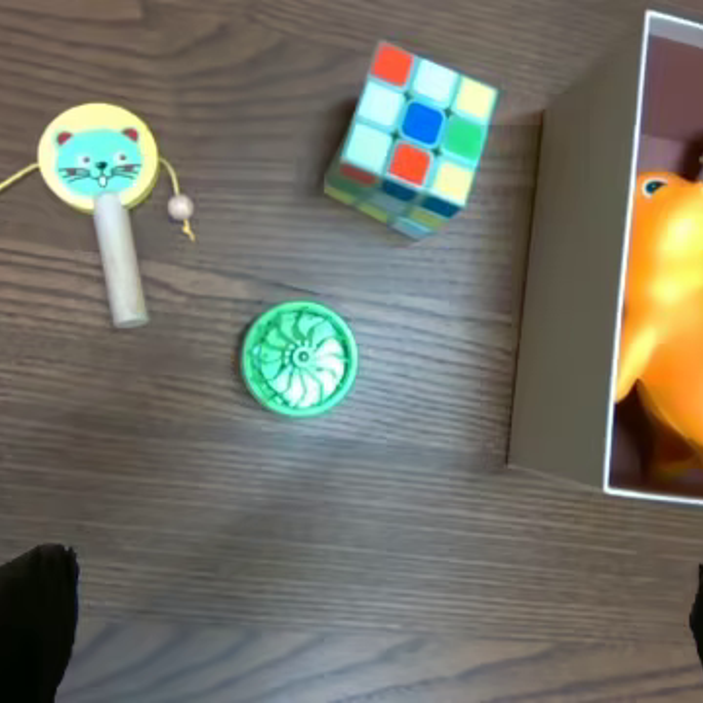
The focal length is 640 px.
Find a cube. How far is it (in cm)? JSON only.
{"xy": [401, 172], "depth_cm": 26.2}
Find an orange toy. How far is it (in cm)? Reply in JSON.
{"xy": [702, 360], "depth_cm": 27.9}
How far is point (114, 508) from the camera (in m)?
0.281
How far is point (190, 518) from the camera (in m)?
0.288
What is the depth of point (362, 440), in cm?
30.7
